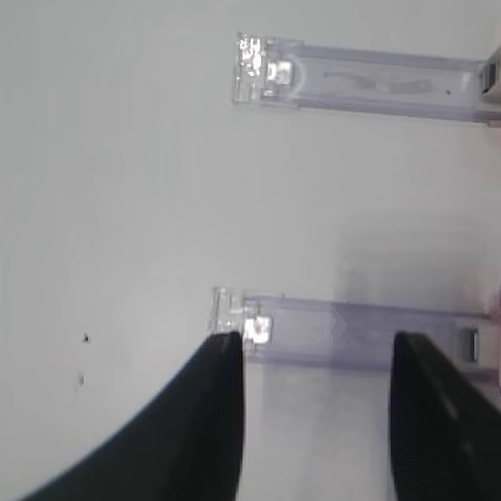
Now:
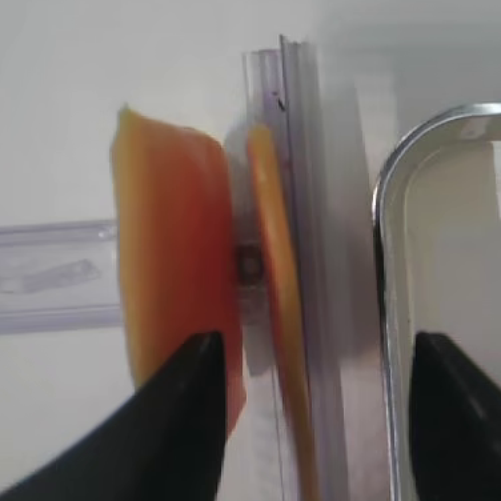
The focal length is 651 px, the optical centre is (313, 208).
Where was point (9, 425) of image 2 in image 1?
[365, 171]
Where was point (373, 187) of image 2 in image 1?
out of view
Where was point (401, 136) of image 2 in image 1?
out of view
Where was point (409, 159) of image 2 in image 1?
out of view
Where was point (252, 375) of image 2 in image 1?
out of view
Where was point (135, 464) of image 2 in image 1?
on the gripper
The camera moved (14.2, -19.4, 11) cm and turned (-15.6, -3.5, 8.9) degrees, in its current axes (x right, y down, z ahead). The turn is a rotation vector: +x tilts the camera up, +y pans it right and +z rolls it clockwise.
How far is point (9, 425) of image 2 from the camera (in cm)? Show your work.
In image 1: (365, 171)
Lens distortion: small
Without the rotation = (365, 171) rotated by (15.6, 3.5, -8.9) degrees = (388, -26)
Disparity in y = -26 - 425 = -451 px
Pixels from centre = -26 - 208 = -234 px
Depth = (focal length · move down - pixels from centre · move ahead) / disparity = (651 · (-19.4) - (-234) · 11) / (-451) = (-12629.4 - (-2574)) / (-451) = -10055.4 / (-451) = 22.3 cm
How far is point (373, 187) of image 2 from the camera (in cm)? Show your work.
In image 1: out of view, so can't triangulate
Depth ≈ 20.9 cm
